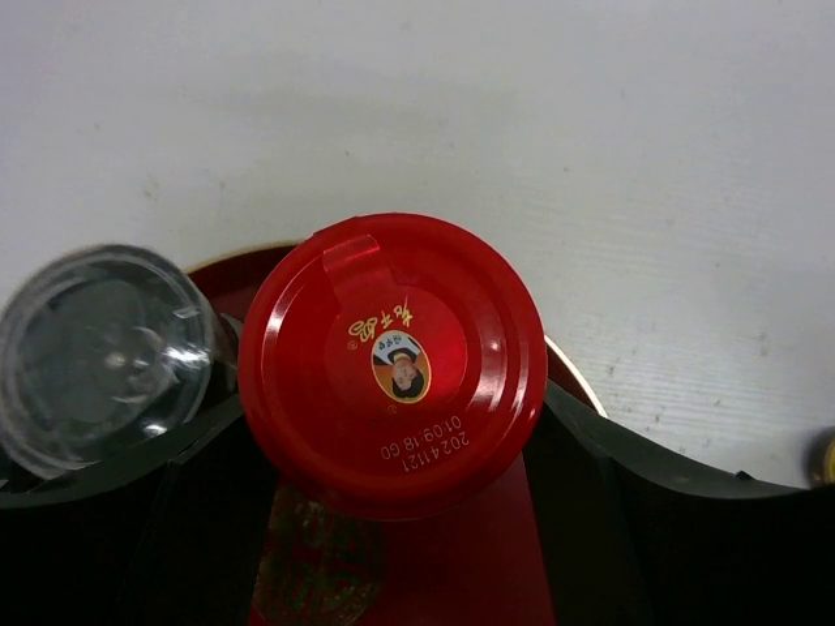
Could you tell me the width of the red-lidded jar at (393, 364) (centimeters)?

6.2cm.

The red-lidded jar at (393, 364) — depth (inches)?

4.1in.

